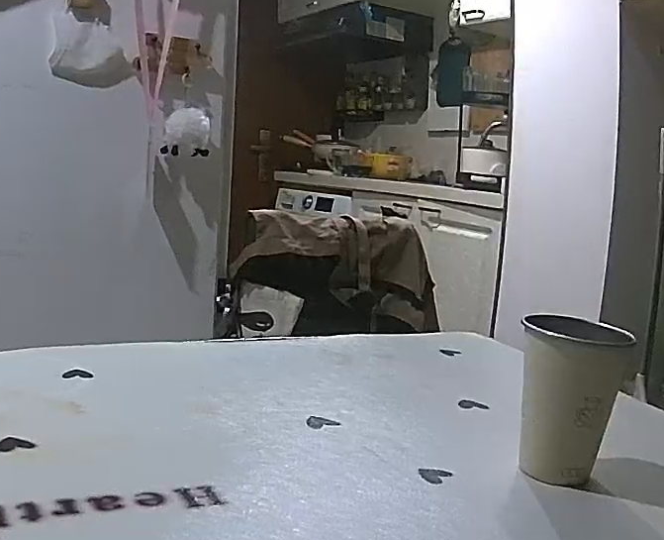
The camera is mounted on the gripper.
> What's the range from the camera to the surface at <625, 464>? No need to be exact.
~0.5 metres
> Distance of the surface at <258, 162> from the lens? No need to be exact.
~3.7 metres
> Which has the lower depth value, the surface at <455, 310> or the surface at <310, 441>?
the surface at <310, 441>
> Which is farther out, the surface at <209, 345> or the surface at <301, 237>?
the surface at <301, 237>
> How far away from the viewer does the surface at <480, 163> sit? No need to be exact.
~2.4 metres
